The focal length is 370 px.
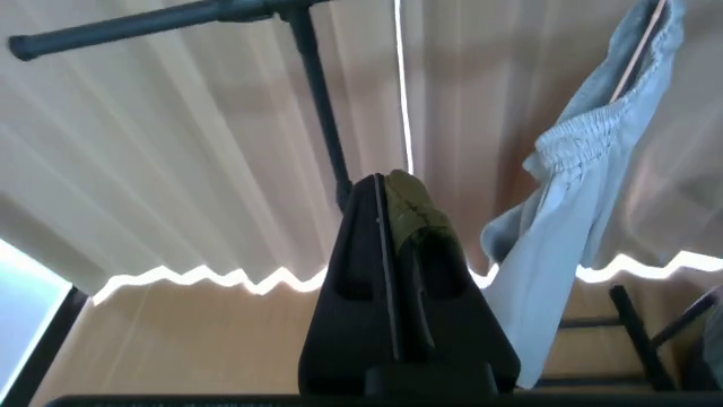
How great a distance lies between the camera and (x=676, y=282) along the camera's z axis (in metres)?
1.174

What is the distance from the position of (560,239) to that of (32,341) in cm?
165.6

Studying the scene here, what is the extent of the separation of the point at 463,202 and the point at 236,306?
3.151 ft

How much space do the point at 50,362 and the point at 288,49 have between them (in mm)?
1479

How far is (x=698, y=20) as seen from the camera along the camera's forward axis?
2.008ft

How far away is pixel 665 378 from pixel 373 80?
3.786ft

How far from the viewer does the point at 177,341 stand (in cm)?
142.5

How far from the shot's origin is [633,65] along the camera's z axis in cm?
45.8

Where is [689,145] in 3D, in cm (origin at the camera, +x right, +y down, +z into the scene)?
(74.7, -13.5, 80.8)

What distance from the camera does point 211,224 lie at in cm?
117.8

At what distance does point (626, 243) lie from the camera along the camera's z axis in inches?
44.31

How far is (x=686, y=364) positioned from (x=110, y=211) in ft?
5.770

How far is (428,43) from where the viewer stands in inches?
26.25

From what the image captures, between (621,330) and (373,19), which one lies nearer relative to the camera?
(373,19)

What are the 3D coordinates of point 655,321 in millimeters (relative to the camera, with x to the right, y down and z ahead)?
(944, 365, 1139)

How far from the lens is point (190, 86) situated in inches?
30.15

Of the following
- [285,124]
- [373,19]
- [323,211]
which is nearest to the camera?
[373,19]

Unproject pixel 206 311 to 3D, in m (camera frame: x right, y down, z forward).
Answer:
(-0.594, 0.421, 1.456)

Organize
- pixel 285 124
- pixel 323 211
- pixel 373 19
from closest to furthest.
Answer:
1. pixel 373 19
2. pixel 285 124
3. pixel 323 211

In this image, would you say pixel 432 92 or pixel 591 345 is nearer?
pixel 432 92

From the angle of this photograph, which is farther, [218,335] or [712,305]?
[218,335]

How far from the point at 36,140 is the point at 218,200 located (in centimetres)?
45.3

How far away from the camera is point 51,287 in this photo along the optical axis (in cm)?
138.7
